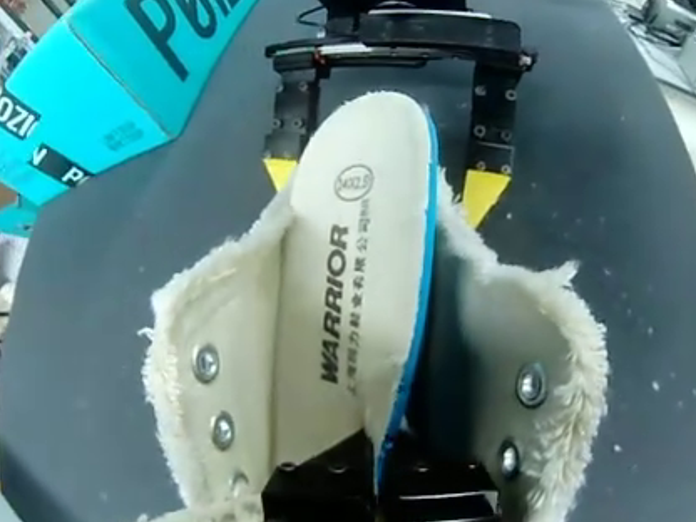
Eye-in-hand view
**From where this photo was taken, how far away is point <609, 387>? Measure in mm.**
I'd estimate 128 millimeters.

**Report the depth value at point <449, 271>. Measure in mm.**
Maybe 94 millimeters.

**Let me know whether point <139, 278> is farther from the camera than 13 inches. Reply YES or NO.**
NO

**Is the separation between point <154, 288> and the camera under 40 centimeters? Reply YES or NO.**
YES

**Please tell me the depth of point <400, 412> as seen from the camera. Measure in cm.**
9 centimeters from the camera.

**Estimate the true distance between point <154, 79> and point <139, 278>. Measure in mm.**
Roughly 166 millimeters in a straight line.

